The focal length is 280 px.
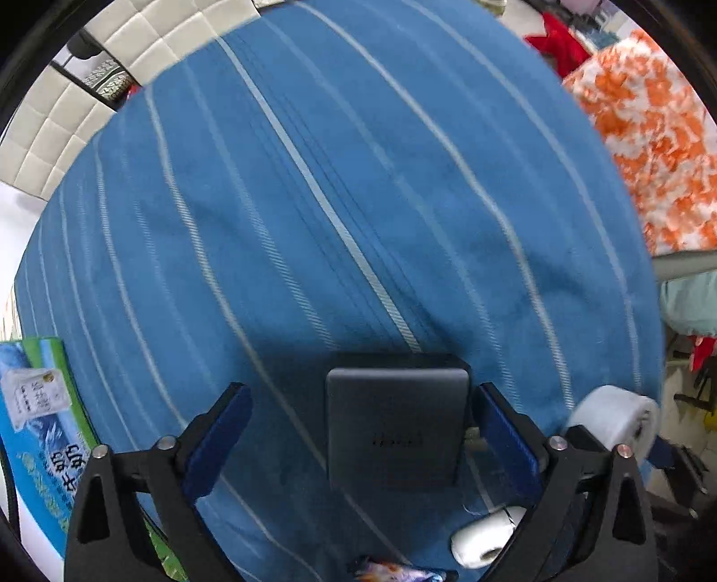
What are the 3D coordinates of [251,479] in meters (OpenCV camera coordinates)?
(-0.064, 0.103, 0.128)

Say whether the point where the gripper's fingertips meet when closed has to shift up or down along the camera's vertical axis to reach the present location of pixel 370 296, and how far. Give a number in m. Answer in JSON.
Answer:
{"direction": "up", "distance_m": 0.038}

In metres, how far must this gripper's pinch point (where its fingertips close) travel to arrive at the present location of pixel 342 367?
0.032

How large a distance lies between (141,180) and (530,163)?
23.7 cm

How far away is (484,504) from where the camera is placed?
4.84 inches

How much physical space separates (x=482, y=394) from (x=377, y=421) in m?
0.044

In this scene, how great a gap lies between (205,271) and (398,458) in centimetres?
12.6

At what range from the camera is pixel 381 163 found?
11.8 centimetres

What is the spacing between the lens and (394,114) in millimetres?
117

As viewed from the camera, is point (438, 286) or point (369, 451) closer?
point (369, 451)

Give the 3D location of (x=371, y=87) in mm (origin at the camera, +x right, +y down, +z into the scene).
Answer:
(6, -119, 116)

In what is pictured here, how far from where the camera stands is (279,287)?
0.403 feet

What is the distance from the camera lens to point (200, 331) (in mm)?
125

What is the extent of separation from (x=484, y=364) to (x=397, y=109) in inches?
5.39

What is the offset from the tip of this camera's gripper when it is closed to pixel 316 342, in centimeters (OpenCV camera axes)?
(-2.0, -1.7, -0.8)

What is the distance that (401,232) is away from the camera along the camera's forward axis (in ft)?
0.392

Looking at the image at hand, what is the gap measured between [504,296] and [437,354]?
43 mm

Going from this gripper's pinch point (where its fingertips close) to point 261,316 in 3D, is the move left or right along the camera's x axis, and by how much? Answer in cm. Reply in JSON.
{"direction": "left", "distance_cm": 4.6}

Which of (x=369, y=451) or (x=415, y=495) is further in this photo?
(x=415, y=495)

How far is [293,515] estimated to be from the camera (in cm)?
12.8

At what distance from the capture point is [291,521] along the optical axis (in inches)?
5.05

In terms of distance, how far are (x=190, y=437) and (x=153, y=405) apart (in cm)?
10.2

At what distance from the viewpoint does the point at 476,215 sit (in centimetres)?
11.7

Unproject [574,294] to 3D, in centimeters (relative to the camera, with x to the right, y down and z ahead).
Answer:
(11.7, -0.5, 11.6)
